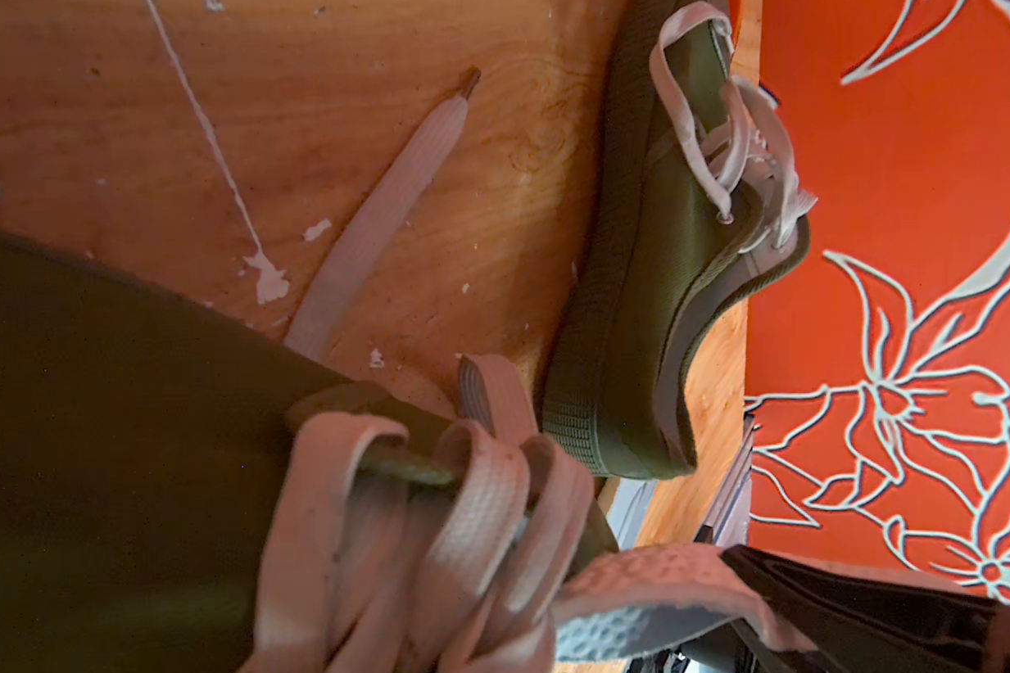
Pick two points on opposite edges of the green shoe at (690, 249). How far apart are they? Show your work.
Physical size: about 21.2 cm
Opposite edges: (643, 478), (731, 53)
Size in pixels = sqrt((731 - 643)^2 + (478 - 53)^2) = 434 px
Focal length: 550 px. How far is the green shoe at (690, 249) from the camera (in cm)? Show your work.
Distance from the camera = focal length * physical size / size in pixels = 550 * 21.2 / 434 = 26.9 cm
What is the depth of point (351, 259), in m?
0.171
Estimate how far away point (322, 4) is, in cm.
15.2
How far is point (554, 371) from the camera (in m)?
0.264
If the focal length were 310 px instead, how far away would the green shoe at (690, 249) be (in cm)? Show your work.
Distance from the camera = focal length * physical size / size in pixels = 310 * 21.2 / 434 = 15.1 cm
